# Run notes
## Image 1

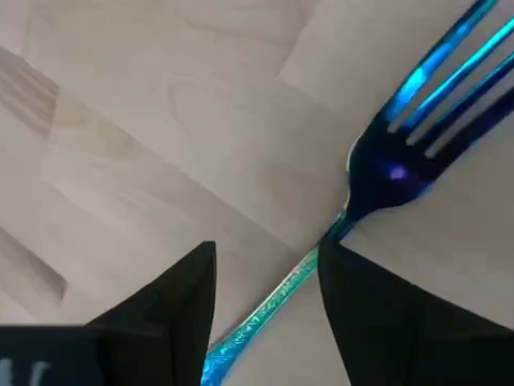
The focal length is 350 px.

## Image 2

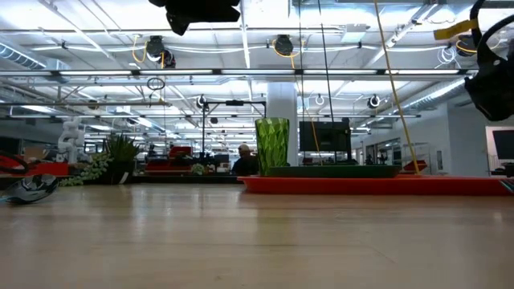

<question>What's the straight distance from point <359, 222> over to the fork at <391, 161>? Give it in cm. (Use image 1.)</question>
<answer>2.3 centimetres</answer>
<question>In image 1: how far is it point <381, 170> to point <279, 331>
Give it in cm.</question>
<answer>7.9 centimetres</answer>
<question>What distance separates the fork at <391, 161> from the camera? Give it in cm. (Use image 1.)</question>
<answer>10.3 centimetres</answer>
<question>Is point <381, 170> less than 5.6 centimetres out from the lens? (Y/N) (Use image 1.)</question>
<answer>N</answer>
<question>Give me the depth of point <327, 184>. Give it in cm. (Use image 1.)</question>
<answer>11.5 centimetres</answer>
